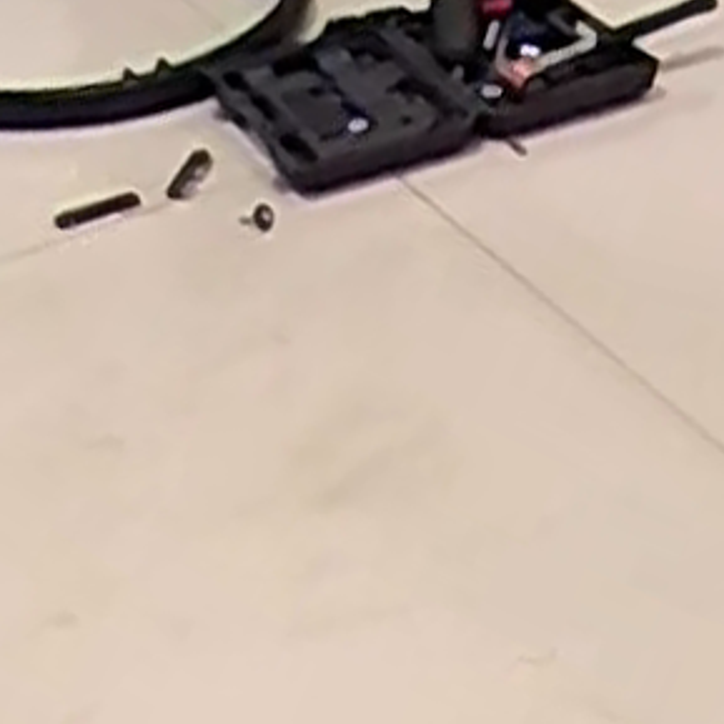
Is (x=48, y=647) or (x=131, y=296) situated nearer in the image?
(x=48, y=647)

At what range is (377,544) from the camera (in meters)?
1.14

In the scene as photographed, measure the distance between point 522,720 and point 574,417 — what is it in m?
0.32

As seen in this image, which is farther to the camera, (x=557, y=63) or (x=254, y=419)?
(x=557, y=63)

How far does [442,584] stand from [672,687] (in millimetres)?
170

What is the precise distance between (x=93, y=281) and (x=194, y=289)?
0.09 m

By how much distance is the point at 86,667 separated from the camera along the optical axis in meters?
1.08

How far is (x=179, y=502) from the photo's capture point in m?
1.21

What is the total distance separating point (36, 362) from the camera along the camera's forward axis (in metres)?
1.37

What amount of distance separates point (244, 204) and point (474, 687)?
2.206 ft

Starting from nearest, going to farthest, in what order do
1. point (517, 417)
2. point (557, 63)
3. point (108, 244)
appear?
point (517, 417), point (108, 244), point (557, 63)

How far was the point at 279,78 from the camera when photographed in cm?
174.8

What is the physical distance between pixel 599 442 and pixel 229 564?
287mm

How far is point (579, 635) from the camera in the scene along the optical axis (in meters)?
1.03

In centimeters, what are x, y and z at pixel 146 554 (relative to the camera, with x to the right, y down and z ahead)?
(-14.9, 13.3, 116.3)

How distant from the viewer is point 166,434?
4.188 feet

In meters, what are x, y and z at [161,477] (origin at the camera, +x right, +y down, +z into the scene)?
(-0.146, 0.084, 1.232)

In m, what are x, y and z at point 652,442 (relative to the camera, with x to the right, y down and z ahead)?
(0.212, 0.058, 1.226)

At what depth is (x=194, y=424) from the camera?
4.253 feet

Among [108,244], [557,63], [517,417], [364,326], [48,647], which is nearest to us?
[48,647]

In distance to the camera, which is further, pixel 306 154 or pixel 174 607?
pixel 306 154

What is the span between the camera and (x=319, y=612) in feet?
3.60

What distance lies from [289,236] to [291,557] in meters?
0.46
